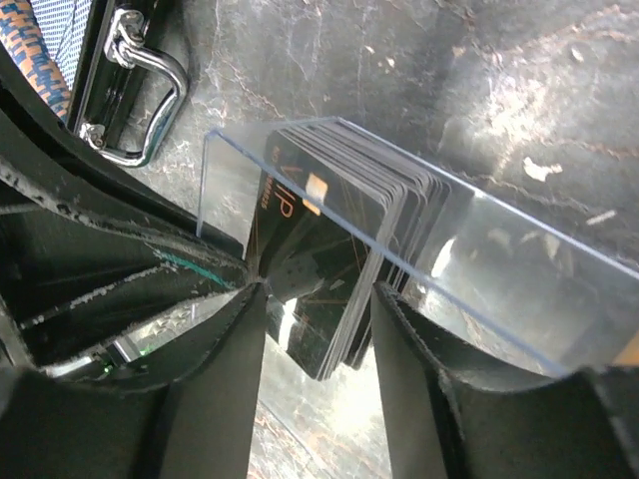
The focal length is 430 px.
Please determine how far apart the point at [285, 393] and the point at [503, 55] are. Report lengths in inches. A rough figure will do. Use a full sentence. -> The distance separating the point at [285, 393] and the point at [503, 55] is roughly 9 inches.
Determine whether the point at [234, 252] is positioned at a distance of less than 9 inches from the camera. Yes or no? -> yes
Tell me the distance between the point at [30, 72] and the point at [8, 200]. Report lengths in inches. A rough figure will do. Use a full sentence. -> Taking depth into account, the point at [30, 72] and the point at [8, 200] are 10 inches apart.
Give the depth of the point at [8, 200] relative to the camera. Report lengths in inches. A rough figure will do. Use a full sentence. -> Relative to the camera, the point at [8, 200] sits at a depth of 4 inches.
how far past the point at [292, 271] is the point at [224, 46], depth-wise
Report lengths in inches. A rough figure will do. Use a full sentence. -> The depth gap between the point at [292, 271] and the farther point at [224, 46] is 2 inches.
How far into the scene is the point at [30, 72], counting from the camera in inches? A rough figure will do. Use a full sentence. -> The depth of the point at [30, 72] is 12 inches.
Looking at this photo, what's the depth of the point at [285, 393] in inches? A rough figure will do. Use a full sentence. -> Looking through the camera, the point at [285, 393] is about 11 inches away.
